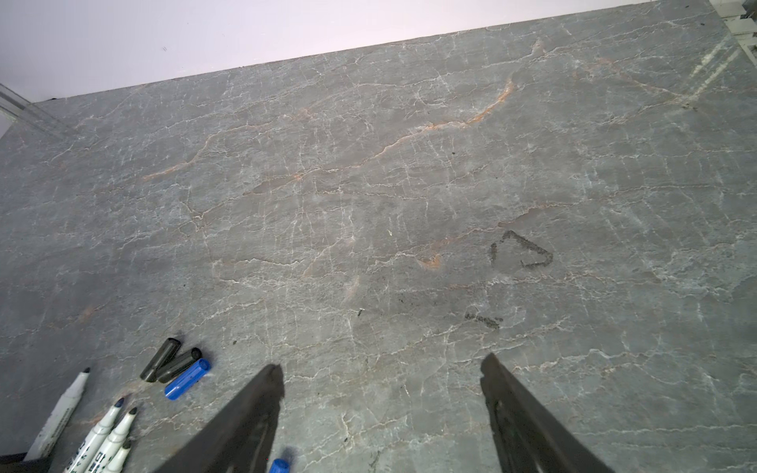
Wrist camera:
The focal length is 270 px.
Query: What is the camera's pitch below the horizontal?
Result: 64°
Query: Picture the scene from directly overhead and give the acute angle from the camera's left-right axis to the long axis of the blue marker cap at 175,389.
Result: 40°
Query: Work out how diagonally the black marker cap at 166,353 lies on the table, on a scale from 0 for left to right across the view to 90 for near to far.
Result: 61°
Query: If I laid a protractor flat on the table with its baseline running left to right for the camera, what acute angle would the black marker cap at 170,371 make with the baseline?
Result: 32°
